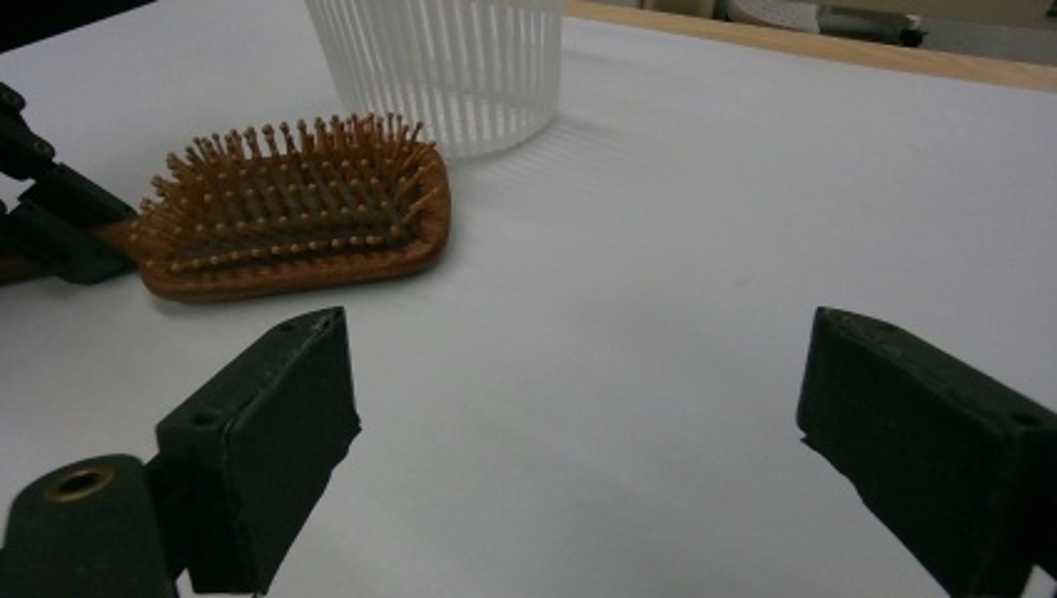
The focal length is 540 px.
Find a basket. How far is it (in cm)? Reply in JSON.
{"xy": [442, 66], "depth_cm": 24.7}
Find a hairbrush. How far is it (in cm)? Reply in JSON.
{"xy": [292, 210], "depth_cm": 22.9}
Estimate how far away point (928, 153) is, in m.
0.26
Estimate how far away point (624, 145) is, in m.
0.28
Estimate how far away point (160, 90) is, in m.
0.38
